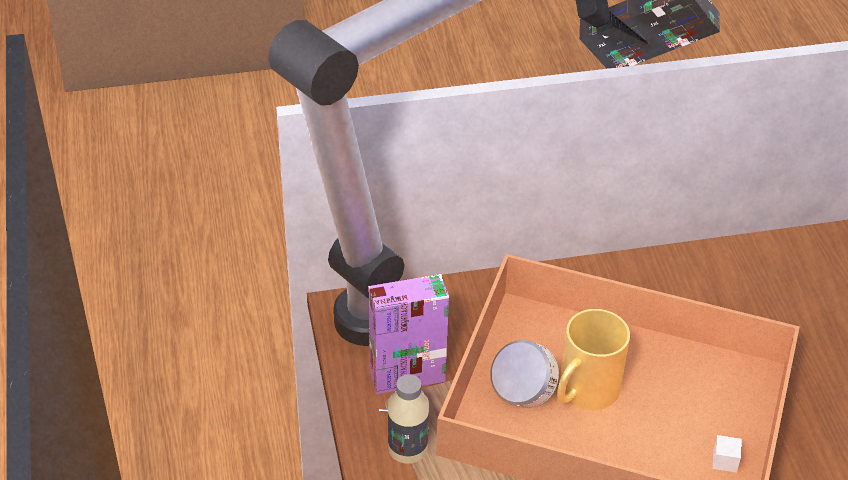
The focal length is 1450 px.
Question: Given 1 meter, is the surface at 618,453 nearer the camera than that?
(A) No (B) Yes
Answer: (A)

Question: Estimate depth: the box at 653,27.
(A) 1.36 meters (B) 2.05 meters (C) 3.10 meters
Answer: (B)

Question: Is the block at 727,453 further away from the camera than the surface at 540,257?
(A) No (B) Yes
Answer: (A)

